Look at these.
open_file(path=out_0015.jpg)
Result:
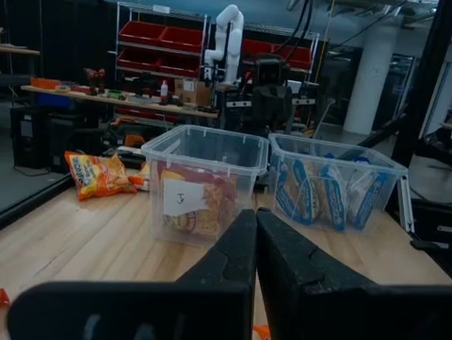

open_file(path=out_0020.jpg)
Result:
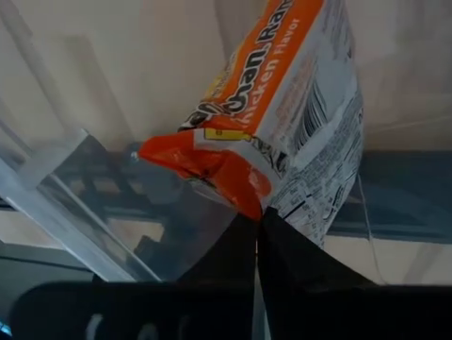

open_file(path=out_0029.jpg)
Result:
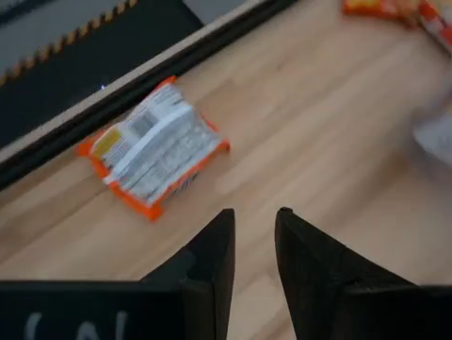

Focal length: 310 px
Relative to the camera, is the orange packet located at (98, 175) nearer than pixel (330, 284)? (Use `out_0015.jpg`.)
no
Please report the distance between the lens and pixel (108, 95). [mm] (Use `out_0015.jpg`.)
3121
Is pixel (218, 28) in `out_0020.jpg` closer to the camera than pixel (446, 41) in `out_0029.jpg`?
yes
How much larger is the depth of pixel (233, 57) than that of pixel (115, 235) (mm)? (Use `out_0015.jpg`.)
2181
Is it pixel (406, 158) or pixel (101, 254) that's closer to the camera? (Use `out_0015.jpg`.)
pixel (101, 254)
